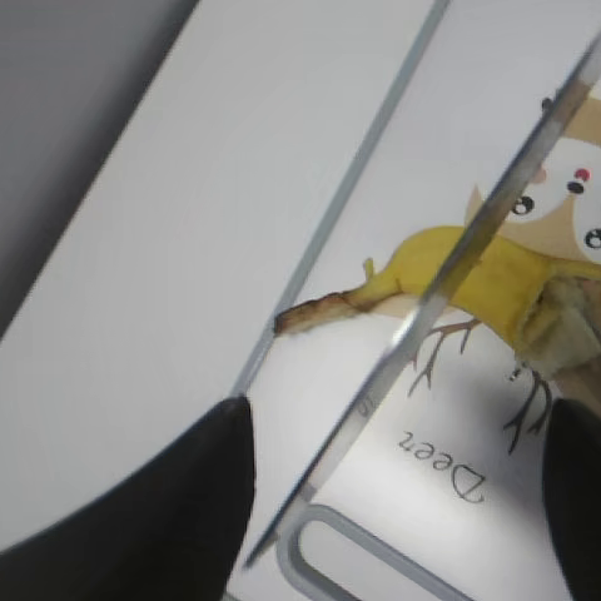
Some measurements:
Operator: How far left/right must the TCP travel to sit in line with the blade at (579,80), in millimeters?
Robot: The arm's lateral step to align the jaws with the blade at (579,80) is 93 millimeters to the right.
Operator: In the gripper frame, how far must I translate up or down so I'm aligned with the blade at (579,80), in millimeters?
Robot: The gripper's vertical error to the blade at (579,80), expressed in its own frame, is 58 millimeters up.
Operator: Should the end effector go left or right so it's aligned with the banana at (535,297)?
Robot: Relative to the gripper, the banana at (535,297) is on the right.
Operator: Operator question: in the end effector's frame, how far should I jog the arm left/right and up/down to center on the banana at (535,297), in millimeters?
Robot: The sideways and vertical offset from the gripper's axis to the banana at (535,297) is 63 millimeters to the right and 30 millimeters down.
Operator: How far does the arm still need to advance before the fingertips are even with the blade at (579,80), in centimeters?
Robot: Ignoring sideways offset, the blade at (579,80) is ahead of the fingertips along the approach axis by 22.4 centimeters.
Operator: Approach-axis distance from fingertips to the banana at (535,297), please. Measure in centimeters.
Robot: Along where the gripper points, the separation between its tips and the banana at (535,297) is 15.3 centimeters.
